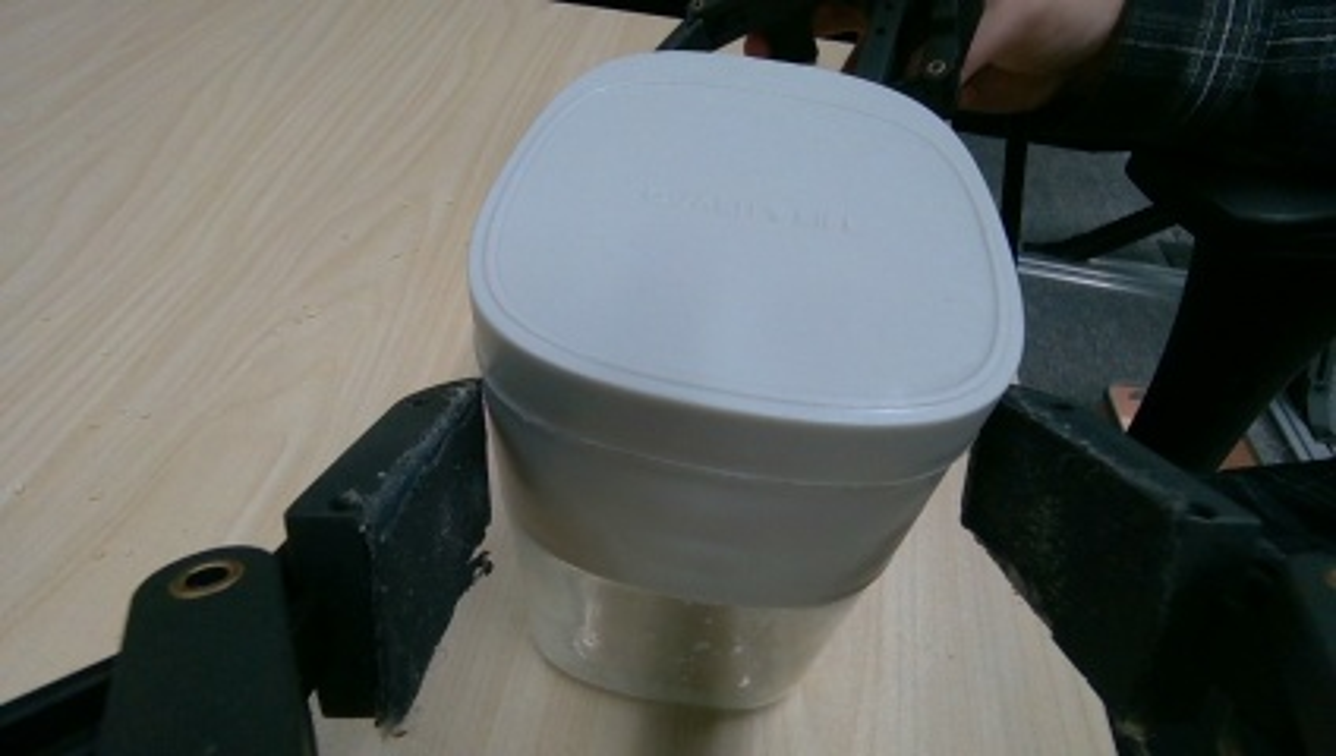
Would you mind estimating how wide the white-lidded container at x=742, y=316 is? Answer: 5.9 cm
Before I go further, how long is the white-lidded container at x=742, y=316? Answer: 14.0 cm
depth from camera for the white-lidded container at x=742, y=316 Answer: 7.5 cm
